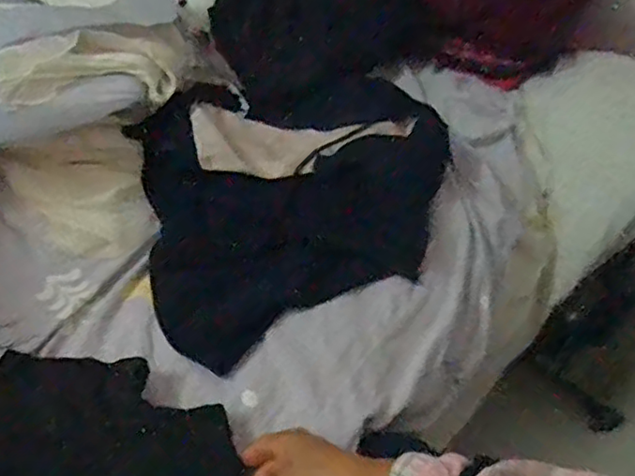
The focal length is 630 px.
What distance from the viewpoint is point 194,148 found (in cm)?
71.9

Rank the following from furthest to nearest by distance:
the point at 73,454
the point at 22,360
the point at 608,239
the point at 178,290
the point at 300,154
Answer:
1. the point at 608,239
2. the point at 300,154
3. the point at 178,290
4. the point at 22,360
5. the point at 73,454

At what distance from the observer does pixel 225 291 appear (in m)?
0.66

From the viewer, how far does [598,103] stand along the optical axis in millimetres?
847

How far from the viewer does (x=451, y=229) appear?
29.79 inches

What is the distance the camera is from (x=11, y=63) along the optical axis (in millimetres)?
704

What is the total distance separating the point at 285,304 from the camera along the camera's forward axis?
0.65 m

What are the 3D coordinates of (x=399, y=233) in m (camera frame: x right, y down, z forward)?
(0.095, -0.005, 0.724)

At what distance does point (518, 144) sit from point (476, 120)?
69 millimetres

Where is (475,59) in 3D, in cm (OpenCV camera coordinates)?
(24.7, -28.0, 98.0)

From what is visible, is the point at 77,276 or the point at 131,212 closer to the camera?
the point at 77,276

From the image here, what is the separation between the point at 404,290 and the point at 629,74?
45.0cm

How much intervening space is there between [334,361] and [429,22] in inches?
23.89

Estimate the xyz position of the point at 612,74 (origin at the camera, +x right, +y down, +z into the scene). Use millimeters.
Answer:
(401, -222, 847)

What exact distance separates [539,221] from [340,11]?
1.609 feet

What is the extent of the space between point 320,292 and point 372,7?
1.887 ft

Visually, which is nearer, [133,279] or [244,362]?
[244,362]

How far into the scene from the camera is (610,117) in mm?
840

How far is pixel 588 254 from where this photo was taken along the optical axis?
892 mm

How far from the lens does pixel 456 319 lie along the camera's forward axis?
71.3 cm

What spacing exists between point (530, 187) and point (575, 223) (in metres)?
0.10

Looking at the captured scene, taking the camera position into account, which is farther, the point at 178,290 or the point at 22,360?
the point at 178,290

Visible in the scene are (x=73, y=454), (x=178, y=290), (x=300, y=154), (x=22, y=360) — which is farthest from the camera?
(x=300, y=154)
